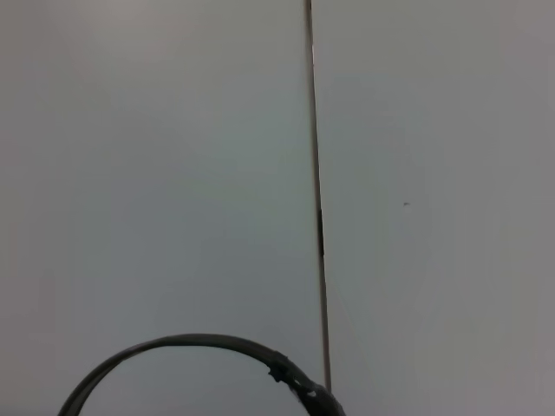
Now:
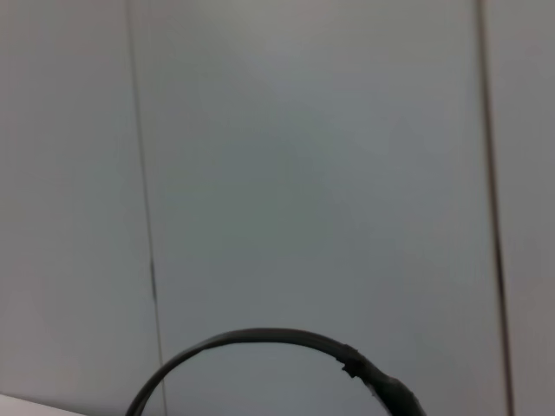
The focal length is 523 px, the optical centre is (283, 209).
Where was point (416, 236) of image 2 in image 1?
[249, 202]
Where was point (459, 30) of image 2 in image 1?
[292, 30]
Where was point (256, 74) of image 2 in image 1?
[100, 45]
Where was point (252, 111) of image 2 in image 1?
[94, 80]
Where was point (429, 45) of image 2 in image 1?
[268, 39]
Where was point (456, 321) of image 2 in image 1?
[279, 275]
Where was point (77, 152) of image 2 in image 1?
out of view
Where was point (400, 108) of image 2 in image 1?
[240, 90]
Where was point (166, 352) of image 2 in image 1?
out of view
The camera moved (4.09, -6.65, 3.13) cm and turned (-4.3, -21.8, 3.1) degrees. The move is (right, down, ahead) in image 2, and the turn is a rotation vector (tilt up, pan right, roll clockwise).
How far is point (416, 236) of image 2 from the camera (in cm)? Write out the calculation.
In image 1: (249, 202)
Lens distortion: small
Without the rotation = (249, 202) rotated by (4.3, 21.8, -3.1) degrees = (453, 157)
Disparity in y = 157 - 236 = -79 px
Pixels from centre = 157 - 209 = -52 px
Depth = (focal length * move down - pixels from centre * move ahead) / disparity = (523 * (-6.65) - (-52) * 3.13) / (-79) = (-3477.95 - (-162.76)) / (-79) = -3315.19 / (-79) = 42.0 cm
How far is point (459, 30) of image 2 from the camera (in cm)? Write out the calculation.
In image 1: (292, 30)
Lens distortion: small
Without the rotation = (292, 30) rotated by (4.3, 21.8, -3.1) degrees = (494, -38)
Disparity in y = -38 - 30 = -68 px
Pixels from centre = -38 - 209 = -247 px
Depth = (focal length * move down - pixels from centre * move ahead) / disparity = (523 * (-6.65) - (-247) * 3.13) / (-68) = (-3477.95 - (-773.11)) / (-68) = -2704.84 / (-68) = 39.8 cm
